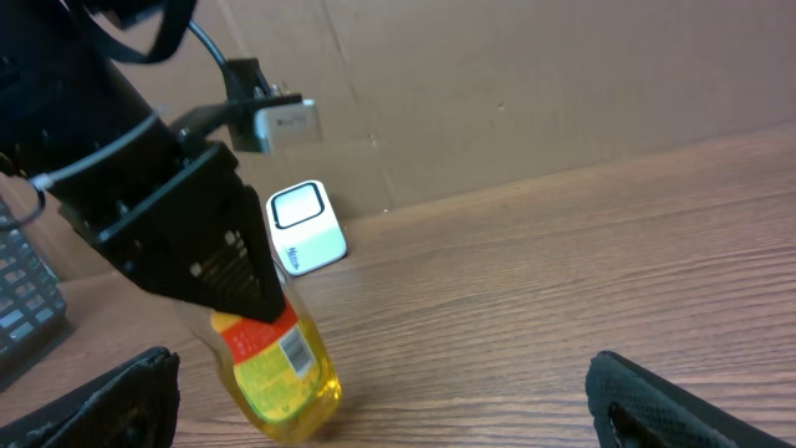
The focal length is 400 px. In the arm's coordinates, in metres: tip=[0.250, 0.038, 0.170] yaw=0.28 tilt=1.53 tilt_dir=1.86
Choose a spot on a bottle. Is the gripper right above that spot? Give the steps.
Bottle: at (277, 375)
Spot straight below the gripper: below the picture
Gap right in the picture ≈ -0.101 m
Gap up in the picture ≈ 0.102 m
Picture right, in the arm's axes = (cos(yaw), sin(yaw)) = (cos(0.28), sin(0.28)) = (0.961, 0.276)
Picture up, in the arm's axes = (-sin(yaw), cos(yaw)) = (-0.276, 0.961)
Move = gap right × picture right + gap up × picture up = -0.101 × (0.961, 0.276) + 0.102 × (-0.276, 0.961) = (-0.125, 0.070) m
Goal = tip + move = (0.250, 0.038) + (-0.125, 0.070) = (0.125, 0.108) m
Length of the move = √((-0.125)² + 0.070²) = 0.143 m
Lined up (within 0.02 m)? 0.143 ≥ 0.02, so no
